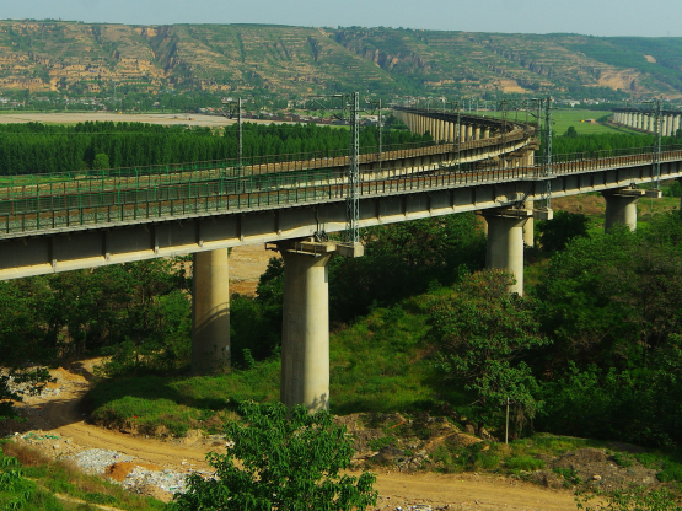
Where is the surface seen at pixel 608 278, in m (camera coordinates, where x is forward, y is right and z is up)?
(45.35, 13.23, -1.07)

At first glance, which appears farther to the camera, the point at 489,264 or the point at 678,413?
the point at 489,264

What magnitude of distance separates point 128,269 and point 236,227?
20.4 metres

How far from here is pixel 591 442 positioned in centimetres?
3772

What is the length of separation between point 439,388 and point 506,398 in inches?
321

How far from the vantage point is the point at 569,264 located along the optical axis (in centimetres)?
5217

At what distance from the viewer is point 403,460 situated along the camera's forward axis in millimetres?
37180

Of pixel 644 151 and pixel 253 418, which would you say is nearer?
pixel 253 418

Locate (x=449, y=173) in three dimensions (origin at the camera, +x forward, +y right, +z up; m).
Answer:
(51.77, 6.22, 4.76)

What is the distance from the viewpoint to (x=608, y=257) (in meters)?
50.8

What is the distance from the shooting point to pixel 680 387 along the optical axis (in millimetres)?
37089

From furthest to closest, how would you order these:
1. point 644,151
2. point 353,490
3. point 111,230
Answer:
point 644,151, point 111,230, point 353,490

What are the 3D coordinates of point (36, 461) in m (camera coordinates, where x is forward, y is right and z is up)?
(35.47, -12.26, -8.27)

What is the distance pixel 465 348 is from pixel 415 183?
10.8 m

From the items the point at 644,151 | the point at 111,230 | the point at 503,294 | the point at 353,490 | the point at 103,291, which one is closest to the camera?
the point at 353,490

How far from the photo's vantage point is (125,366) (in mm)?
53116

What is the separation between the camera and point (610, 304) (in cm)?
4506

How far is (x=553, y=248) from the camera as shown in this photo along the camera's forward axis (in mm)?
74329

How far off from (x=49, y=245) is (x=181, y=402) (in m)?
14.9

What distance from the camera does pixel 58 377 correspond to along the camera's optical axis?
50621 millimetres

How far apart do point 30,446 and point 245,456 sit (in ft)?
79.8

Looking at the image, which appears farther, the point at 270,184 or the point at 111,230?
the point at 270,184

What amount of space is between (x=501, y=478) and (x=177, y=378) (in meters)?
22.0
